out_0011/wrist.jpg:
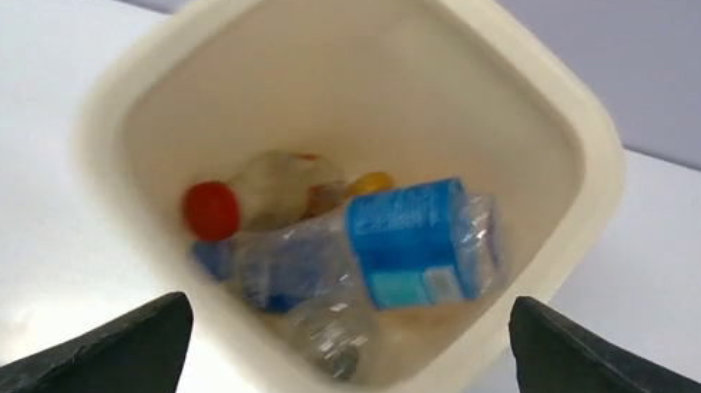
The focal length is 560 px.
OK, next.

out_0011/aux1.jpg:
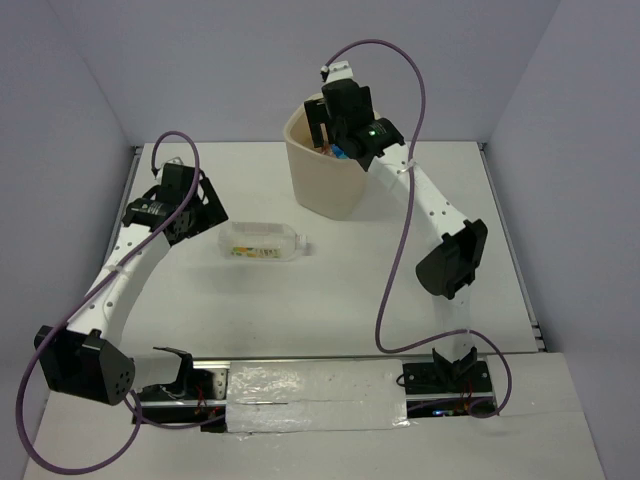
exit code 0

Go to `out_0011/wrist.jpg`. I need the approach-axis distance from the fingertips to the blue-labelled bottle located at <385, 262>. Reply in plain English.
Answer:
4.4 in in the pointing direction.
